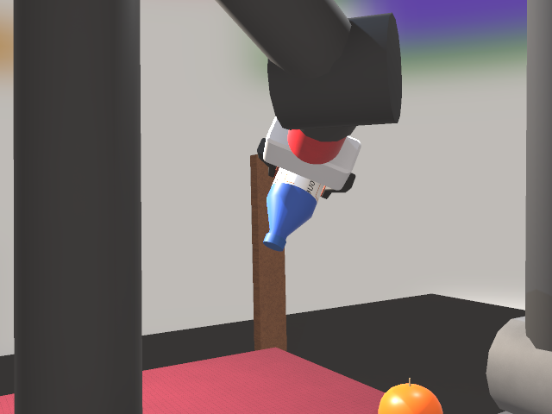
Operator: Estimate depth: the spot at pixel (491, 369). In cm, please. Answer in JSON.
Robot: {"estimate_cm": 59.8}
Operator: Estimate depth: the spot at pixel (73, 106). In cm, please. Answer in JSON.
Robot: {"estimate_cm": 32.8}
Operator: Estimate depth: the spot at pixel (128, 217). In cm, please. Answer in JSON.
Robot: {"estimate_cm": 34.9}
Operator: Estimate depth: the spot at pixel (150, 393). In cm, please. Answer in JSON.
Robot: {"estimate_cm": 97.9}
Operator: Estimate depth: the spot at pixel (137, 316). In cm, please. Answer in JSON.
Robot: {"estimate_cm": 35.9}
